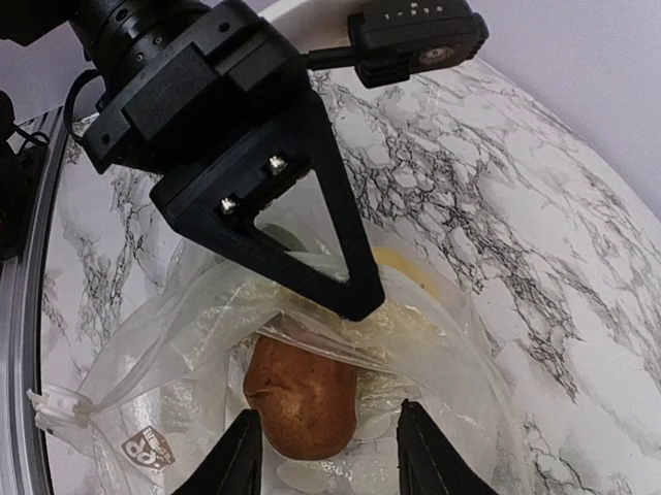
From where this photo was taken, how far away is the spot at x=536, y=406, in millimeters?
209
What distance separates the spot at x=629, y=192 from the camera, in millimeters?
362
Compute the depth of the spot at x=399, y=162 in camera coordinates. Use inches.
14.2
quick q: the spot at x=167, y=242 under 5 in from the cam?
no
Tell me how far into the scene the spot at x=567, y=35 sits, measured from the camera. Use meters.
0.395
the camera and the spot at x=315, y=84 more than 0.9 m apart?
no
